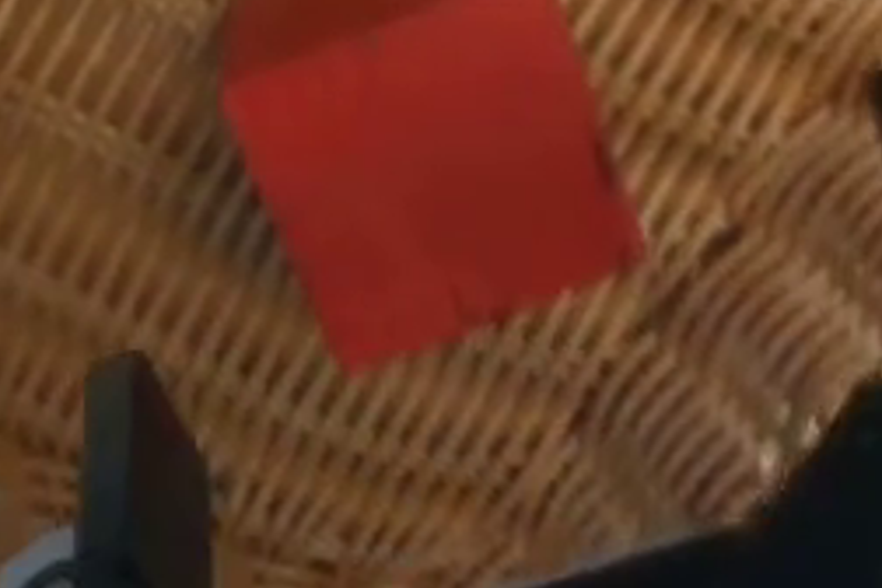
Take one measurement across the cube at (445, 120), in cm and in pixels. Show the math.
True span ≈ 4.9 cm
Edge pixels: (260, 195), (585, 65)
Apparent span = √((585 − 260)² + (195 − 65)²) = 350 px
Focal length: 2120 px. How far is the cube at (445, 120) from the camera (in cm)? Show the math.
Distance from the camera = focal length × true span ÷ apparent span = 2120 × 4.9 ÷ 350 = 29.7 cm
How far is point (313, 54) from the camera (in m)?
0.30
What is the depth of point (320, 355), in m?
0.38
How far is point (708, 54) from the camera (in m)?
0.35
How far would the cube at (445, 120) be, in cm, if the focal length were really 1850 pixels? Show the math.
Distance from the camera = focal length × true span ÷ apparent span = 1850 × 4.9 ÷ 350 = 25.9 cm
